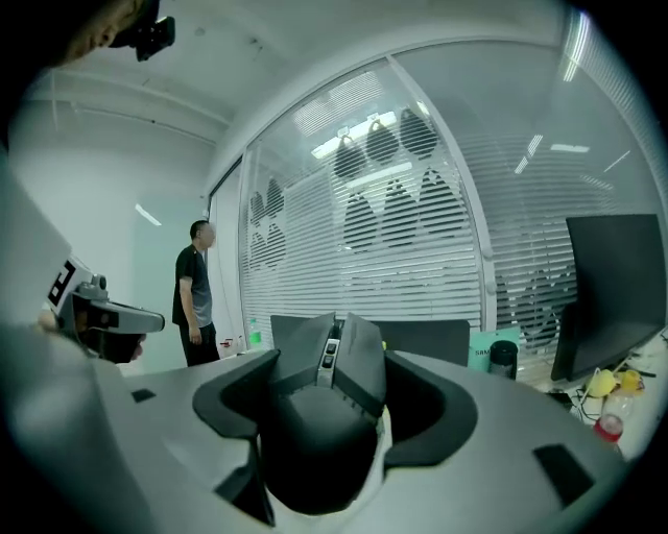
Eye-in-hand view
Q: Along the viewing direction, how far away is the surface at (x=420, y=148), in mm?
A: 459 mm or so.
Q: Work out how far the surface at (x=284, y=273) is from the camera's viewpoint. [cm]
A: Around 78.4 cm.
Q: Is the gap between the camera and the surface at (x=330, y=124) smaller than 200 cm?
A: yes
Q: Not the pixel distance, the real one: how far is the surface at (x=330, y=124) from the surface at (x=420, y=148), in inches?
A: They're about 19.8 in apart.
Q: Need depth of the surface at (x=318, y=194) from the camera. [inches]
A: It's 27.3 in away.
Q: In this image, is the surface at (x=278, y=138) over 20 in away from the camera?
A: yes
